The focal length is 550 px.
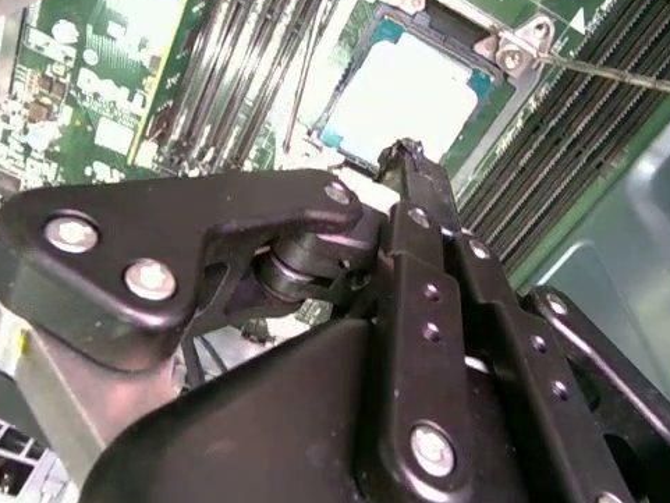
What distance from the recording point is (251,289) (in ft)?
0.37

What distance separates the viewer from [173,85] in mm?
194

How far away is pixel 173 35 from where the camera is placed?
0.17m

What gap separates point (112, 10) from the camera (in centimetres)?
19.6

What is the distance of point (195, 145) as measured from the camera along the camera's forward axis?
0.714 ft

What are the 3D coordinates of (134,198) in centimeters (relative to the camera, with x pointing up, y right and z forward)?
(0.8, -3.0, 8.5)

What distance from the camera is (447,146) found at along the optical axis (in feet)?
0.68

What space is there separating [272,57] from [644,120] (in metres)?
0.14

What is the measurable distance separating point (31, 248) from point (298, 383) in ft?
0.12

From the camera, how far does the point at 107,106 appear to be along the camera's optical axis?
0.22m

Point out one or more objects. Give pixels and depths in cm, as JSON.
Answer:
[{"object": "thin retention lever", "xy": [616, 74], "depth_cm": 14.4}]

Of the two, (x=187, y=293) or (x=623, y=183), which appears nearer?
(x=187, y=293)

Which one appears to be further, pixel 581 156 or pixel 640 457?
pixel 581 156

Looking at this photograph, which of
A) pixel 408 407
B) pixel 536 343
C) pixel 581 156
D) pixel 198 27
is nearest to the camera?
pixel 408 407

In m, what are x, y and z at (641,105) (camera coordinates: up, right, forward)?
(0.054, 0.114, 0.194)

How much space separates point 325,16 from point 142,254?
140 mm

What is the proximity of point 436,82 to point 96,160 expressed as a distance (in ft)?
0.47

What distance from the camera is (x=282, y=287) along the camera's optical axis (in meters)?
0.11
